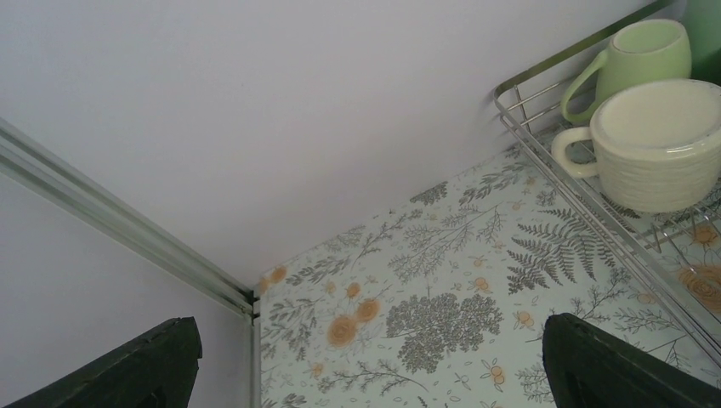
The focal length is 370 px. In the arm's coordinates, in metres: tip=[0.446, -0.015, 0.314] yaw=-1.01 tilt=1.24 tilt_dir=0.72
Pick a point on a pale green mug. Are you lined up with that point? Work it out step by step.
Pale green mug: at (644, 57)
Where the gripper would land if lowered vertically: below the image
Gap right in the image: about 0.212 m
Gap up in the image: about 0.300 m
Image right, in the arm's axes = (cos(yaw), sin(yaw)) = (cos(-1.01), sin(-1.01)) = (0.532, -0.847)
Image up, in the arm's axes = (-sin(yaw), cos(yaw)) = (0.847, 0.532)
Move = gap right * image right + gap up * image up = 0.212 * (0.532, -0.847) + 0.300 * (0.847, 0.532) = (0.367, -0.020) m
Goal = tip + move = (0.446, -0.015) + (0.367, -0.020) = (0.813, -0.035) m
Length of the move = sqrt(0.367^2 + (-0.020)^2) = 0.368 m
Lined up (within 0.02 m)? 0.368 >= 0.02, so no
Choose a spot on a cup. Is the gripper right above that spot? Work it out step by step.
Cup: at (652, 131)
Where the gripper would land if lowered vertically: below the image
Gap right in the image: about 0.180 m
Gap up in the image: about 0.219 m
Image right, in the arm's axes = (cos(yaw), sin(yaw)) = (cos(-1.01), sin(-1.01)) = (0.532, -0.847)
Image up, in the arm's axes = (-sin(yaw), cos(yaw)) = (0.847, 0.532)
Move = gap right * image right + gap up * image up = 0.180 * (0.532, -0.847) + 0.219 * (0.847, 0.532) = (0.281, -0.036) m
Goal = tip + move = (0.446, -0.015) + (0.281, -0.036) = (0.727, -0.051) m
Length of the move = sqrt(0.281^2 + (-0.036)^2) = 0.283 m
Lined up (within 0.02 m)? 0.283 >= 0.02, so no
